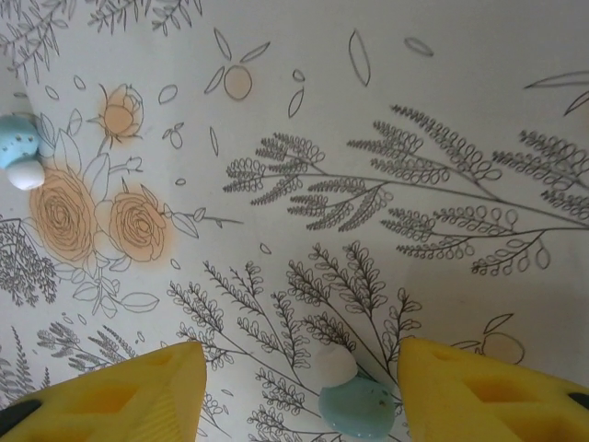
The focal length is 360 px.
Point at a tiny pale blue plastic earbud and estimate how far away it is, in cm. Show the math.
Position in the image: (19, 137)
Edge pixels: (22, 117), (22, 189)
Size in the image = 189 − 117 = 72 px
Physical size ≈ 2.7 cm
Distance from the camera = focal length × physical size ÷ size in the image = 360 × 2.7 ÷ 72 = 13.5 cm
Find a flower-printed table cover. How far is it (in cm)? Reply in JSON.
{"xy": [285, 179], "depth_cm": 10.2}
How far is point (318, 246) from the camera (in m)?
0.103
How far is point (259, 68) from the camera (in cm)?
9.8
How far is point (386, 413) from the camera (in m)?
0.099
